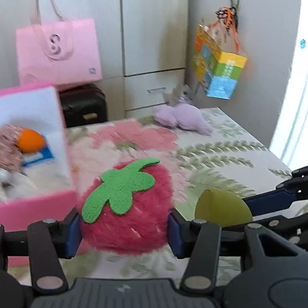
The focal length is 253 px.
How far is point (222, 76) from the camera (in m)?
0.834
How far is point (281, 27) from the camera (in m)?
0.600
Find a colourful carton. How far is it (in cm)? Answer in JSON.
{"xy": [220, 71], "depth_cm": 81.7}
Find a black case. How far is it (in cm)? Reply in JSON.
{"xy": [83, 104], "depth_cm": 92.5}
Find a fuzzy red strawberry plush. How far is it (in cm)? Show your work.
Location: (126, 203)
Edges: (80, 207), (172, 205)
Apparent span = √((172 − 80)² + (207 − 205)²) = 92 px
Physical span ≈ 5.1 cm
Distance from the camera = focal length × physical span / apparent span = 253 × 5.1 / 92 = 14.0 cm
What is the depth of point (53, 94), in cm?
43.9
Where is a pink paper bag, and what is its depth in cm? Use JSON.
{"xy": [58, 50], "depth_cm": 87.9}
